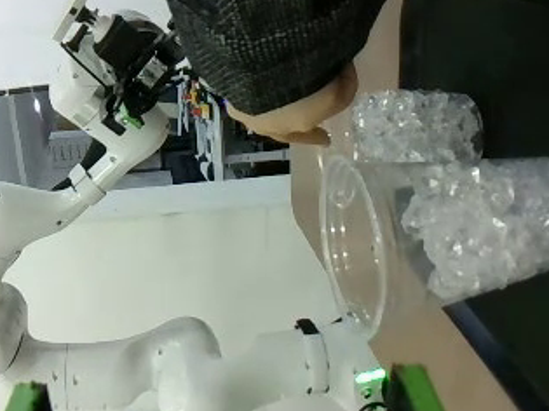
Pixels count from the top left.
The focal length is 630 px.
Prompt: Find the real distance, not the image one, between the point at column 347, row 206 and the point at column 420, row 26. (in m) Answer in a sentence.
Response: The 3D distance between the point at column 347, row 206 and the point at column 420, row 26 comes to 0.259m.

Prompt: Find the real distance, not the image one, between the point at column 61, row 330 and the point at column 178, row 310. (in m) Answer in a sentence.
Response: The 3D distance between the point at column 61, row 330 and the point at column 178, row 310 comes to 0.394m.

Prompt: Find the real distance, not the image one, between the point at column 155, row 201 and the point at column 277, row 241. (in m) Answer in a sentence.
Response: The 3D distance between the point at column 155, row 201 and the point at column 277, row 241 comes to 0.413m.

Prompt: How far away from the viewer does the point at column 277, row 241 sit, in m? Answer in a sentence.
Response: Looking through the camera, the point at column 277, row 241 is about 1.974m away.

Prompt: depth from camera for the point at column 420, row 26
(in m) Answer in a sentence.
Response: From the lens, the point at column 420, row 26 is about 0.509m away.

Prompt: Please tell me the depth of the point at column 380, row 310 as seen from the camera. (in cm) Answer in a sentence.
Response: The range from the camera to the point at column 380, row 310 is 27.5cm.

